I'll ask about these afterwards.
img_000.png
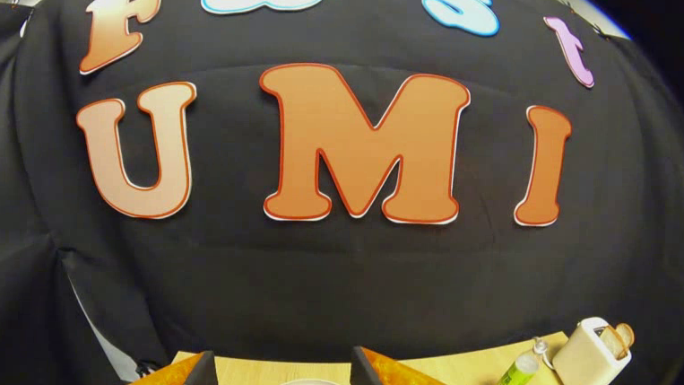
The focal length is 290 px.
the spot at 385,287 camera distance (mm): 564
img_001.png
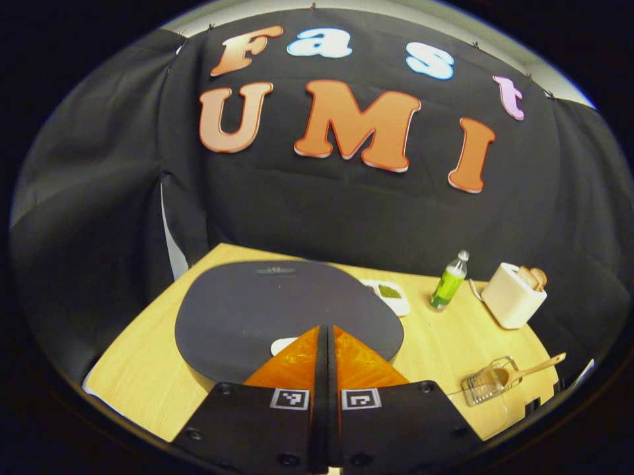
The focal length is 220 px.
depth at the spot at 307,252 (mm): 796
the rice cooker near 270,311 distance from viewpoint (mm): 205
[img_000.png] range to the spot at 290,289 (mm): 560
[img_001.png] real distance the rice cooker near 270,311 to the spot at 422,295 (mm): 547
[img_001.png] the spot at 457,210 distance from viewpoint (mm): 619
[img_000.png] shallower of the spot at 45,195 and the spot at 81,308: spot at 45,195
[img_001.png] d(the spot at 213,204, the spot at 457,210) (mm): 970
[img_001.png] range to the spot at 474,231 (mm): 633
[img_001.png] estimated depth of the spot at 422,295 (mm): 580
